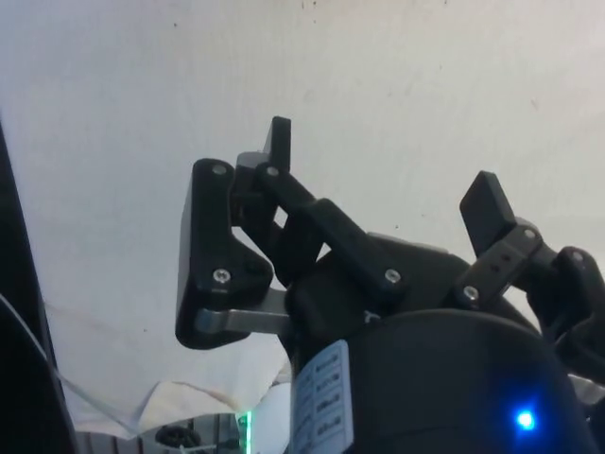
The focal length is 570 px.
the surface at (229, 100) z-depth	22.5 in
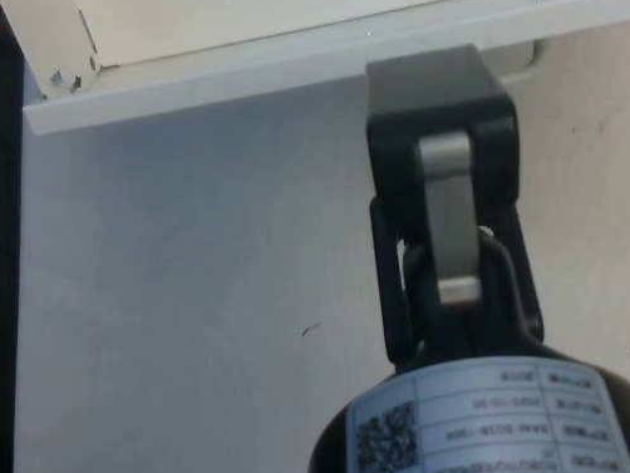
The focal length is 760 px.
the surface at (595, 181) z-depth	20.1 in
